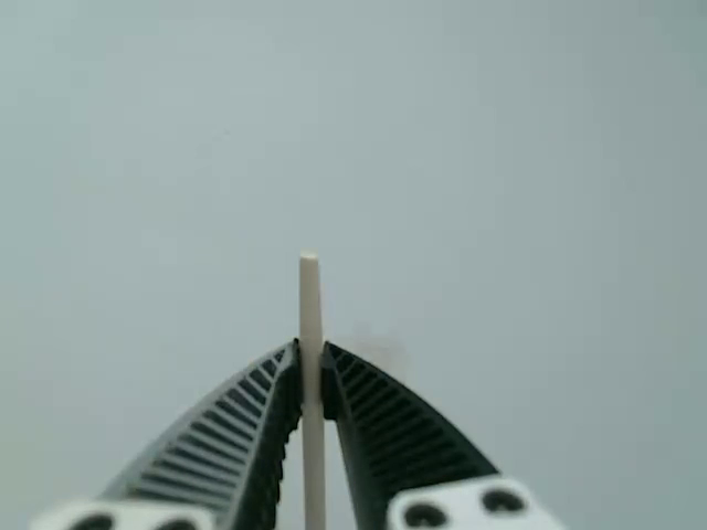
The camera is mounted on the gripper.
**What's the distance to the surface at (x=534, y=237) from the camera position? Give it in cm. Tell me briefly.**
The z-distance from the camera to the surface at (x=534, y=237) is 37.0 centimetres.

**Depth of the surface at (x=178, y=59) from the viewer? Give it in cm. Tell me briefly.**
The surface at (x=178, y=59) is at a depth of 34.3 centimetres.

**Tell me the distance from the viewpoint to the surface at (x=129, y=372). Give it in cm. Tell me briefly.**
The estimated depth of the surface at (x=129, y=372) from the camera is 33.4 centimetres.

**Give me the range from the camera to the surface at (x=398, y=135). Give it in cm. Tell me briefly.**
The range from the camera to the surface at (x=398, y=135) is 35.9 centimetres.

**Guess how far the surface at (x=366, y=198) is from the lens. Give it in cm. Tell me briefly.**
The surface at (x=366, y=198) appears at a camera distance of 35.6 centimetres.

